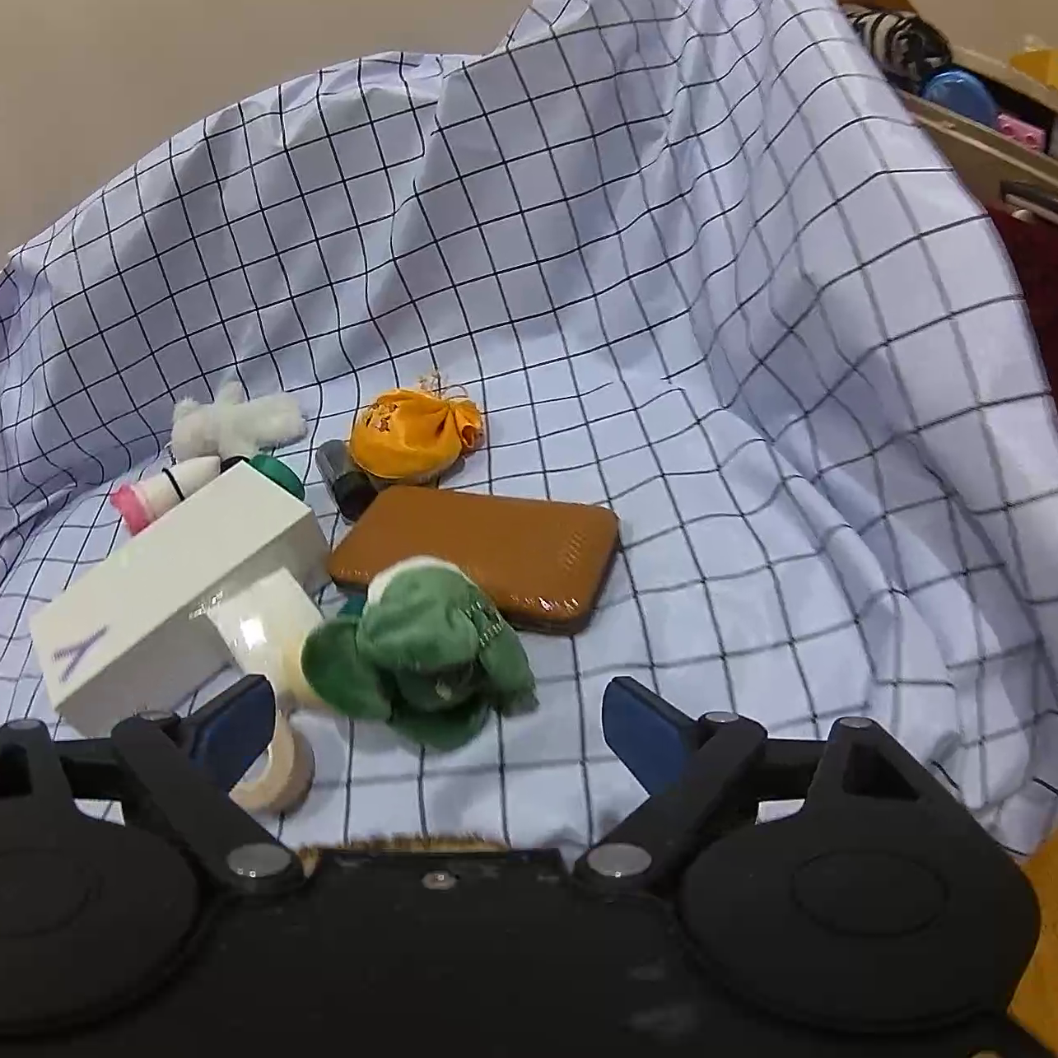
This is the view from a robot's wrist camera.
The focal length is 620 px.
Prompt: Nearer to camera: the green plush toy at x=429, y=654, or the white fluffy toy at x=228, y=428?
Response: the green plush toy

Prompt: Can you see whether the tape roll at x=283, y=785 or the brown case at x=539, y=558 is farther from the camera?
Response: the brown case

Prompt: How wide should I open the fingers to get around the green plush toy at x=429, y=654?
Response: 6.9 cm

